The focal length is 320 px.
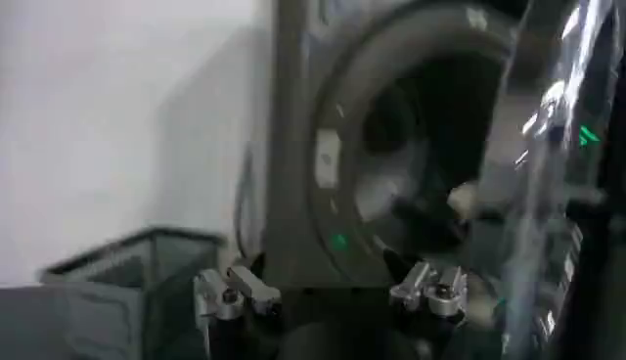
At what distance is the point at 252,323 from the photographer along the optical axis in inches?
5.02

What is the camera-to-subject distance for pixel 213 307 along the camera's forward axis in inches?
5.12

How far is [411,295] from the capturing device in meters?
0.135

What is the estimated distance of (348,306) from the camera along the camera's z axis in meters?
0.138

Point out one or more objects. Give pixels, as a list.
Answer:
- door [558,175]

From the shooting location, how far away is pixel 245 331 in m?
0.123
